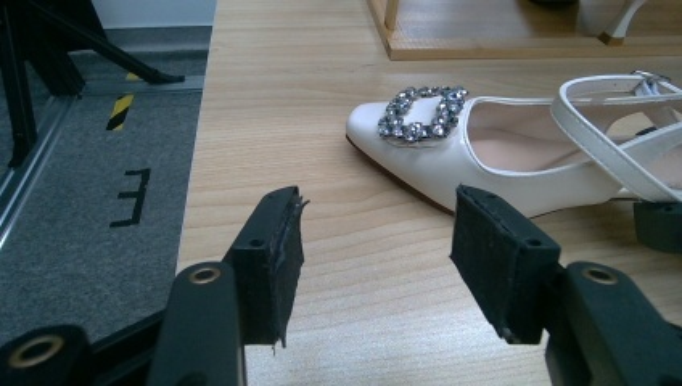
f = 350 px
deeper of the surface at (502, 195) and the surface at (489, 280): surface at (502, 195)
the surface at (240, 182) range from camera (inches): 8.1
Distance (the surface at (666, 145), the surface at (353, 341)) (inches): 6.6
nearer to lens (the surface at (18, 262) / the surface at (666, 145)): surface at (666, 145)
